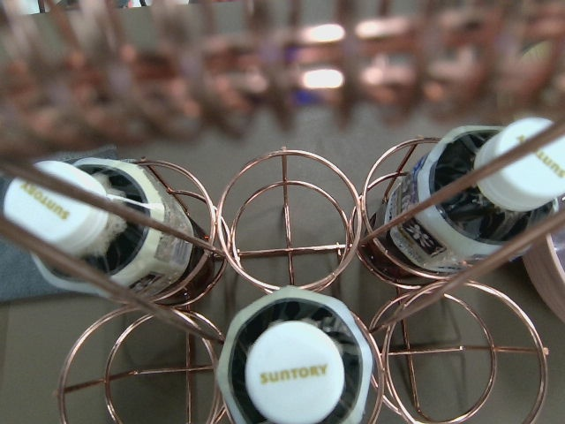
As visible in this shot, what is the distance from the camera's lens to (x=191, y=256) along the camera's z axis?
0.829 ft

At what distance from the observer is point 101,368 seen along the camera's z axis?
0.33 metres

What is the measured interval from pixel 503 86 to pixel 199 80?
10.5 centimetres

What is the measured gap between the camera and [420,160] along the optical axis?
7.56 inches

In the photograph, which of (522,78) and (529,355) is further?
(529,355)

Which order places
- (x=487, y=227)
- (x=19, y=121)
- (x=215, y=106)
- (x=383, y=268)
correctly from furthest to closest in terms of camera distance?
(x=383, y=268) > (x=487, y=227) > (x=215, y=106) > (x=19, y=121)

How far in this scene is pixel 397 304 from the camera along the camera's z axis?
1.103ft

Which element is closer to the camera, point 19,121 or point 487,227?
point 19,121

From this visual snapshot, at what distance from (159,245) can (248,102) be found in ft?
0.25

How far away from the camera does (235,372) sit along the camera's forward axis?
15.8 centimetres

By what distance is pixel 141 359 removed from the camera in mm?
330

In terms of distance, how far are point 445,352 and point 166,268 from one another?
0.24m

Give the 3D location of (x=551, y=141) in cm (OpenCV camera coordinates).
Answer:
(9.1, -2.3, 13.9)

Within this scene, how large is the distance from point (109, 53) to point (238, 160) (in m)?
0.24

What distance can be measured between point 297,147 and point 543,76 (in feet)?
0.84

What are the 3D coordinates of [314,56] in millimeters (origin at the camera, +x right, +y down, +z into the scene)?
(10, -51, 135)

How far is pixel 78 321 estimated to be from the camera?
339mm

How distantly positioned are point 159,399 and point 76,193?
0.25 meters

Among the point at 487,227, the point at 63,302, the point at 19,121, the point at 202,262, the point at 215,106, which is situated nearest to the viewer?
the point at 19,121

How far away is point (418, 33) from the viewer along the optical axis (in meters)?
0.13

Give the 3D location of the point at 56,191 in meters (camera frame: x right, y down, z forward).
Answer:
(-0.067, -0.006, 0.120)

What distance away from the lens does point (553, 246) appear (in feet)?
0.82

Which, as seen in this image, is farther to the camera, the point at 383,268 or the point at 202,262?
the point at 383,268
